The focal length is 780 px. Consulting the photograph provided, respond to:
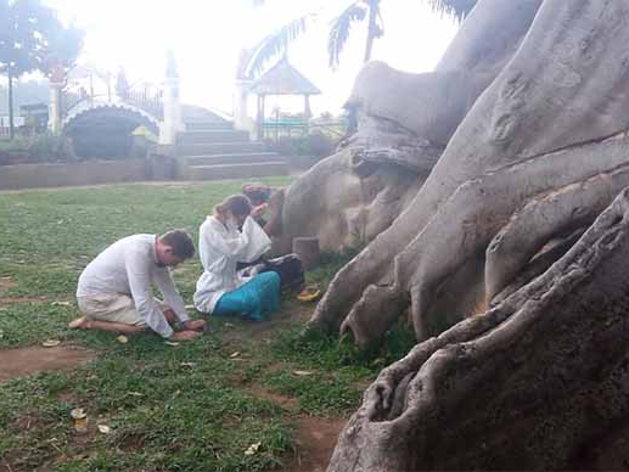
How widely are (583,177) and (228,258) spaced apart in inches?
128

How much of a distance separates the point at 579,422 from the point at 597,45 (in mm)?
2744

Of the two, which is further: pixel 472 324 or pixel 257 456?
pixel 257 456

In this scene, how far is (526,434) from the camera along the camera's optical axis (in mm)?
3055

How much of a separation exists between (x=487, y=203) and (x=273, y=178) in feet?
56.6

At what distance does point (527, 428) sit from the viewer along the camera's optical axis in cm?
305

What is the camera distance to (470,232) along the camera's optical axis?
5.04 metres

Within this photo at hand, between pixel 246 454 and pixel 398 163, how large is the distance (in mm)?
3642

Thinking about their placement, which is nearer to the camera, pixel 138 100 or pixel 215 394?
pixel 215 394

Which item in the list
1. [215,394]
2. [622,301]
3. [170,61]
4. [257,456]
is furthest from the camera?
[170,61]

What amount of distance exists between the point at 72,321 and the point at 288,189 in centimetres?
334

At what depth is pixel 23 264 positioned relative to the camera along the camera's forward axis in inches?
360

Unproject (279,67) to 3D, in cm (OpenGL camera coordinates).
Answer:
(-125, 600, -2794)

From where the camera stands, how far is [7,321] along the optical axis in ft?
21.5

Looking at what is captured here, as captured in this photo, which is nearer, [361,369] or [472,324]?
[472,324]

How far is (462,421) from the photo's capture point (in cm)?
297

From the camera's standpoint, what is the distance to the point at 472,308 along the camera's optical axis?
537cm

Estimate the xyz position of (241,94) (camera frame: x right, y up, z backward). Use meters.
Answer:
(-2.53, 4.92, -27.27)

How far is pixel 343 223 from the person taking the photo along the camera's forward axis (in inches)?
337

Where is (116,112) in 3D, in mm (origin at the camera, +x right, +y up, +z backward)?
(-5487, 3419, -21870)

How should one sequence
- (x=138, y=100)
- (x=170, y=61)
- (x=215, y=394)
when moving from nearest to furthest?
(x=215, y=394)
(x=170, y=61)
(x=138, y=100)

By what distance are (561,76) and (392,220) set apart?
2852 millimetres

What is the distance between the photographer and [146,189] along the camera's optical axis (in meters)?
18.3
